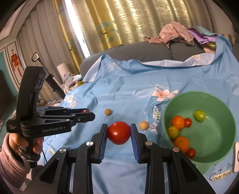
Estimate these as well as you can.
**How far would I have to move to get from the brighter red tomato at <118, 132> to the spot at pixel <77, 40> in a straight line? Answer in a sentence.**
The segment joining the brighter red tomato at <118, 132> and the spot at pixel <77, 40> has a length of 124 cm.

**Say the depth of the brighter red tomato at <118, 132>. Answer in a sentence.**
Measured from the camera, the brighter red tomato at <118, 132> is 10 cm away.

**How distant is the spot at pixel <173, 91> from the spot at pixel <96, 52>? Reply in plain English.**
Straight-line distance, the spot at pixel <96, 52> to the spot at pixel <173, 91>: 102 cm.

**Verify: the spot at pixel <118, 141> has smaller depth from the camera than the spot at pixel <107, 84>. True or false?**
True

**Which of the spot at pixel <96, 52> or the spot at pixel <173, 91> is the shorter distance from the camera? Answer in a sentence.**
Comparing the spot at pixel <96, 52> and the spot at pixel <173, 91>, the smaller distance from the camera belongs to the spot at pixel <173, 91>.

**What is the depth value of the spot at pixel <77, 40>? Answer in a sentence.**
The z-distance from the camera to the spot at pixel <77, 40> is 88 cm.

**How far away from the viewer does the spot at pixel <101, 137> sit? Answer in a sentence.**
The estimated depth of the spot at pixel <101, 137> from the camera is 9 cm.

**distance the spot at pixel <118, 141> and the spot at pixel <107, 84>
Answer in a sentence.**
The 3D distance between the spot at pixel <118, 141> and the spot at pixel <107, 84> comes to 46 cm.

